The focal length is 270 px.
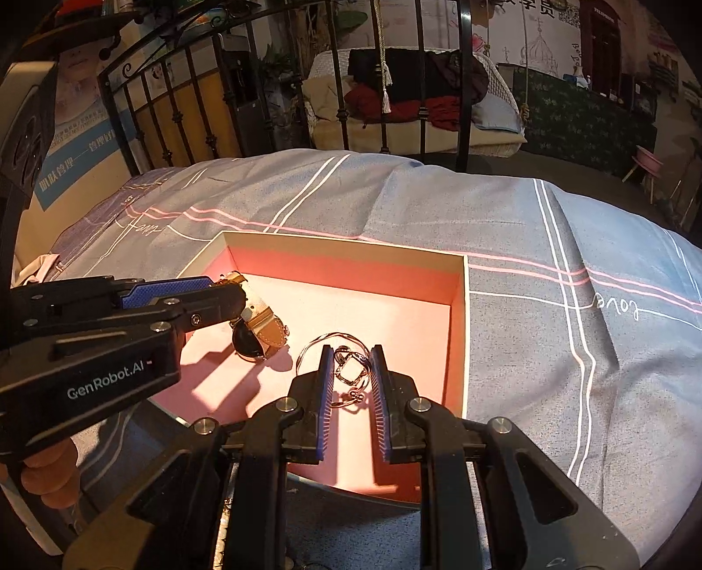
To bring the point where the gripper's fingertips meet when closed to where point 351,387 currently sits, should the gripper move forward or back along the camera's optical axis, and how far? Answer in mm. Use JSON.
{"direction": "forward", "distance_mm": 28}

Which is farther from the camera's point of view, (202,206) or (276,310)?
(202,206)

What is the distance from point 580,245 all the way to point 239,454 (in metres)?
0.33

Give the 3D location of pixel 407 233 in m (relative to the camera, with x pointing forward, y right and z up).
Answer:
(0.258, 0.057, 0.049)

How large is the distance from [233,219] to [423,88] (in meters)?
0.61

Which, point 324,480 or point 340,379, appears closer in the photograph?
point 324,480

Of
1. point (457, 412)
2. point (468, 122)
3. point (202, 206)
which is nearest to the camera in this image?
point (457, 412)

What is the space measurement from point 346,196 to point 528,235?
0.21 m

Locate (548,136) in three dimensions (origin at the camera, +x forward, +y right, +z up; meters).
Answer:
(1.489, 1.598, 1.185)

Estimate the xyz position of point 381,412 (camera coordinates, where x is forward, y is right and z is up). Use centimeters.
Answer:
(7.8, 1.0, -4.1)

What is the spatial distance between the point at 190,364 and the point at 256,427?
14.8 cm

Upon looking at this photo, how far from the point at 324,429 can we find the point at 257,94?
1.57 m

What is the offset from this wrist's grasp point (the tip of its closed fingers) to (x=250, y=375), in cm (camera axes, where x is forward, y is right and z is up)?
(3.8, -6.8, -2.6)

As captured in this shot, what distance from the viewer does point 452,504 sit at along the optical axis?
3.9cm

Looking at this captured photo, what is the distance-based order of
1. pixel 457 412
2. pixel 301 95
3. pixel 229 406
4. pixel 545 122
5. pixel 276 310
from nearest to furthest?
pixel 457 412 → pixel 229 406 → pixel 276 310 → pixel 301 95 → pixel 545 122

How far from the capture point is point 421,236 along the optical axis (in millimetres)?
253

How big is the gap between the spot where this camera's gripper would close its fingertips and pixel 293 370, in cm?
6.0

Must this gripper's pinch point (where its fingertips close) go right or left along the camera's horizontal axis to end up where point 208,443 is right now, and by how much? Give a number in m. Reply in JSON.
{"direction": "left", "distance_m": 0.039}

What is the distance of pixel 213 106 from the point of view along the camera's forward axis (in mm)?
638

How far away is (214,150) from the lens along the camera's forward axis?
2.449ft

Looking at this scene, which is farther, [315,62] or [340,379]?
[315,62]

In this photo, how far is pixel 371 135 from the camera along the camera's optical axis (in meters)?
1.07

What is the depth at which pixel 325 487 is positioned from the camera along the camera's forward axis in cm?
7.8

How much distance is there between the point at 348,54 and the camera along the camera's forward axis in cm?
118.9

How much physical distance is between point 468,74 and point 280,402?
79.7 cm

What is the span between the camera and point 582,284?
0.18 meters

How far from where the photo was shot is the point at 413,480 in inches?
4.50
